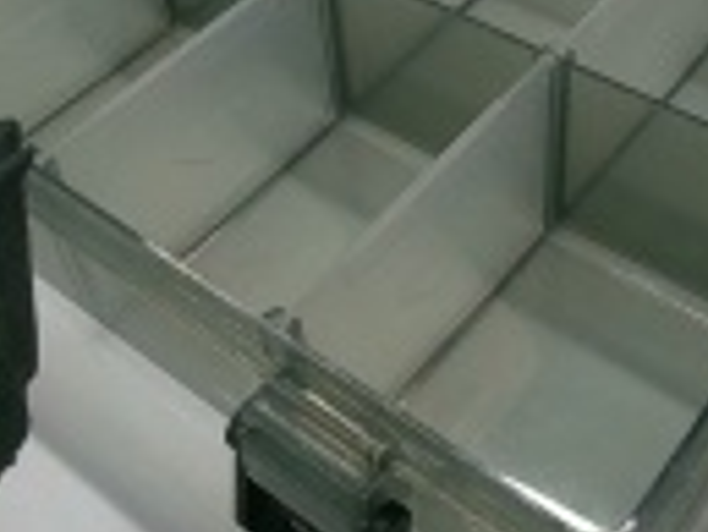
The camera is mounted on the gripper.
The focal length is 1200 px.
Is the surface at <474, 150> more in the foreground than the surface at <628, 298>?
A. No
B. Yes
B.
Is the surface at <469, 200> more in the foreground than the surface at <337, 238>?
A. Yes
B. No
A.
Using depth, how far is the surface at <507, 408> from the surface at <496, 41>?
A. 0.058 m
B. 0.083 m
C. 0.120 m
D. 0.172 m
A.
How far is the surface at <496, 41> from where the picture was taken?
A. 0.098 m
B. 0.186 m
B.
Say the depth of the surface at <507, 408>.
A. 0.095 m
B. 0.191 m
B.
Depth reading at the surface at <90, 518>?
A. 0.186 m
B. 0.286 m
A.
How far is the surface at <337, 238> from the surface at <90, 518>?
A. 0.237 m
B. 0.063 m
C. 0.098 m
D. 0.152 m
B.
